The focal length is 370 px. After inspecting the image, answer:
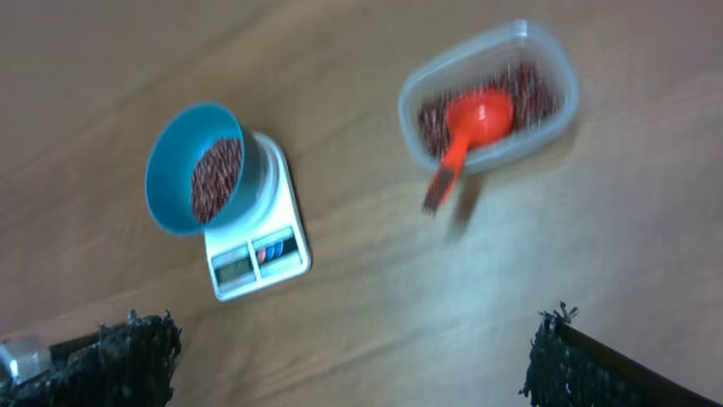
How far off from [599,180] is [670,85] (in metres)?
0.112

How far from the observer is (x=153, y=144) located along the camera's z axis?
659 millimetres

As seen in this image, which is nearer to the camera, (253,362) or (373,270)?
(373,270)

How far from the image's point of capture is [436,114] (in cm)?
40.8

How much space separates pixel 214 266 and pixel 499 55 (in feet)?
1.458

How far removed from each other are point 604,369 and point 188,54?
0.742 meters

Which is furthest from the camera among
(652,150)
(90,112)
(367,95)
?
(90,112)

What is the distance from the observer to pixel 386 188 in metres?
0.453

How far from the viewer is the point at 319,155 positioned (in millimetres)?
505

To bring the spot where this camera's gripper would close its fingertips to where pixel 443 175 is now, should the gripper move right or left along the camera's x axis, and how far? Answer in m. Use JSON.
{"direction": "right", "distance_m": 0.079}

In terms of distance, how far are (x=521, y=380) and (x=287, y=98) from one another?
46.5 centimetres

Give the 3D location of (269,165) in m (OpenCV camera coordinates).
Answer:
(-0.118, -0.048, 0.487)

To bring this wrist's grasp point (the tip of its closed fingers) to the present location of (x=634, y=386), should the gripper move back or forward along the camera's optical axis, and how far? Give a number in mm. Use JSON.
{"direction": "back", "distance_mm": 32}

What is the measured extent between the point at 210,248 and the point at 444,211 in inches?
12.97

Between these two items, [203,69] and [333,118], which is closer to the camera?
[333,118]

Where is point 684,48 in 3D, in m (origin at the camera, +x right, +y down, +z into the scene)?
(0.317, -0.150, 0.355)

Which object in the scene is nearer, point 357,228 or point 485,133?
point 485,133

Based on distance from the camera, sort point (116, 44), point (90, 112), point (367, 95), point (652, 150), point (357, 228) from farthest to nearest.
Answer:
point (90, 112)
point (116, 44)
point (367, 95)
point (357, 228)
point (652, 150)

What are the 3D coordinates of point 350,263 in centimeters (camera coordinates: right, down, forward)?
(-1.0, 7.6, 45.1)

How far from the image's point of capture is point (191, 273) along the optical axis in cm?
55.4

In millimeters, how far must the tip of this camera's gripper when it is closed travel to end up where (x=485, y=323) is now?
323

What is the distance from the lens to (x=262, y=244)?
0.486 metres

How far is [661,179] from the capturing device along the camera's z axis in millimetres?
340

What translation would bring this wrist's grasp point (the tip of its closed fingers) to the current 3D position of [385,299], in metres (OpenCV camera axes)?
(0.032, 0.078, 0.329)

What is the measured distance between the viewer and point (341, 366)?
0.427m

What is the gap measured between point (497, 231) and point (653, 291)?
14.1cm

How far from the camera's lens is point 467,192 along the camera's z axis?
41.2cm
